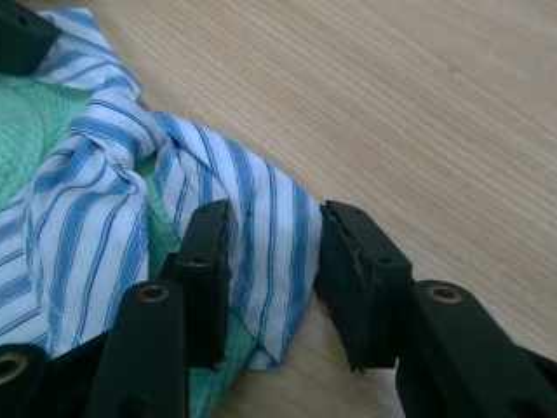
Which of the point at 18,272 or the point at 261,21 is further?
the point at 261,21

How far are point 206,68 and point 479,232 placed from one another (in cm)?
10.5

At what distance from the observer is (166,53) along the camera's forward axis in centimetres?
13.9

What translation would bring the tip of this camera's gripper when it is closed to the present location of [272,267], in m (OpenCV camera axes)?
(0.000, 0.007, -0.024)

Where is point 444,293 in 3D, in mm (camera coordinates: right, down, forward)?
(29, 15, 70)

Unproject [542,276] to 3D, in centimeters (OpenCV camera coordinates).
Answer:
(7.4, 1.9, 11.3)

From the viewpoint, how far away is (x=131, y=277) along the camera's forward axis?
78mm

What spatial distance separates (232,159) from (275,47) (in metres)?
0.066

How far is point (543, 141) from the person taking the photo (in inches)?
5.04

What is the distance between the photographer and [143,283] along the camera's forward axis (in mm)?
66

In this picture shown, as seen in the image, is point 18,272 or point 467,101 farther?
point 467,101

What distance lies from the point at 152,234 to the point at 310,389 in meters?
0.058

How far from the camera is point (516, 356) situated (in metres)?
0.056

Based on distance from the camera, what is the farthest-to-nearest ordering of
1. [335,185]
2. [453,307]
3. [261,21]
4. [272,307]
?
1. [261,21]
2. [335,185]
3. [272,307]
4. [453,307]

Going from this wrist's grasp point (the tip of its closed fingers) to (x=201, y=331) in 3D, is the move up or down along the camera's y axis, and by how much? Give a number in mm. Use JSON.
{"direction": "down", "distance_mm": 17}

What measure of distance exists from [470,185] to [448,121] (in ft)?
0.077

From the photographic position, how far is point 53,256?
3.04 inches

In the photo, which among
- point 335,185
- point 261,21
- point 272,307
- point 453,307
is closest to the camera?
point 453,307

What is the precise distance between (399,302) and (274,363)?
0.148 feet

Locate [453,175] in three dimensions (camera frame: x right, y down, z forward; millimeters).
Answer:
(54, -11, 123)

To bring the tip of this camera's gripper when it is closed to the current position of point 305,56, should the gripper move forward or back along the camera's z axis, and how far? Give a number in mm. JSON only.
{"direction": "forward", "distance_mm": 26}

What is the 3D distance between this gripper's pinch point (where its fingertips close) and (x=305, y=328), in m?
0.029

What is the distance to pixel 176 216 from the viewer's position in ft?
0.297

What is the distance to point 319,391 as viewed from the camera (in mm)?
100

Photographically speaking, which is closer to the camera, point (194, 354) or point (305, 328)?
point (194, 354)

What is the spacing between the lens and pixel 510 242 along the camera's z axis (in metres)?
0.116
